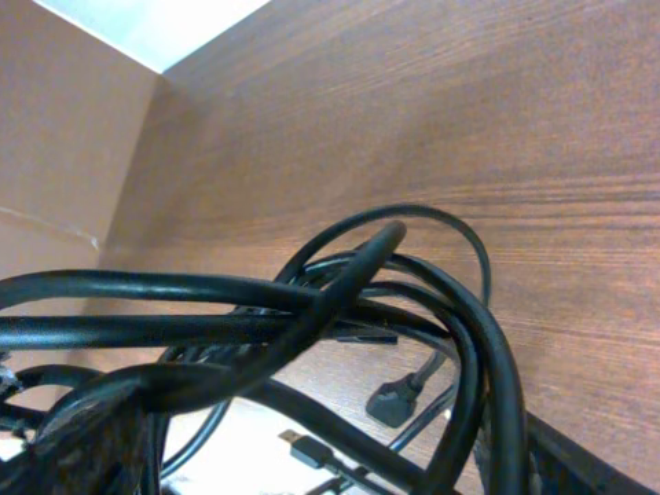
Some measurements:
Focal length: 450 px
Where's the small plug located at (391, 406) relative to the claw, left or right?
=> Right.
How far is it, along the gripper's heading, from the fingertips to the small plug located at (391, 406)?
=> Around 182 mm.
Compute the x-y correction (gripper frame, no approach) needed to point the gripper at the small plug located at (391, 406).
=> 56 mm to the right / 175 mm down.
